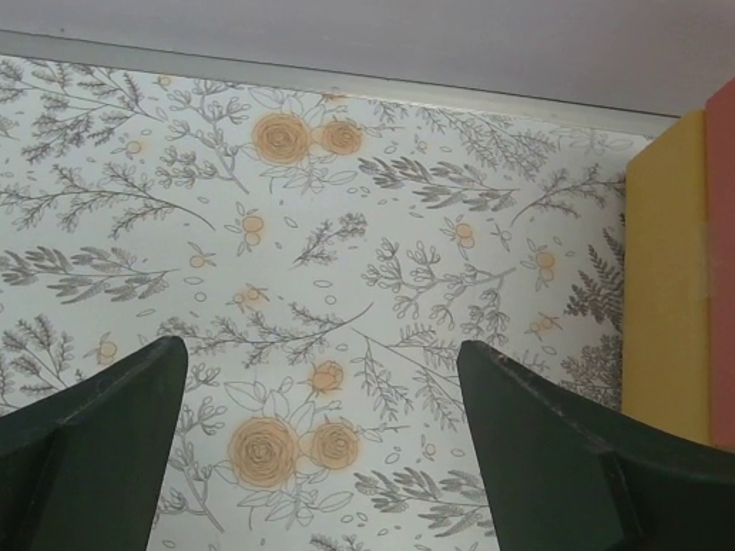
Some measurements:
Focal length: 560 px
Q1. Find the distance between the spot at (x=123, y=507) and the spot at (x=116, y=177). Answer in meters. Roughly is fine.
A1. 0.29

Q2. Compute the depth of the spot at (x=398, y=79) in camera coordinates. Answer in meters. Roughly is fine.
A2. 0.43

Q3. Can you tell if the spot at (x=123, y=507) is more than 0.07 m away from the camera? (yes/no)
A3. yes

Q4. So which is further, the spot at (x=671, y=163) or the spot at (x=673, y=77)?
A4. spot at (x=673, y=77)

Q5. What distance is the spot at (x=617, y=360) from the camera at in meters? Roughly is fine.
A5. 0.37

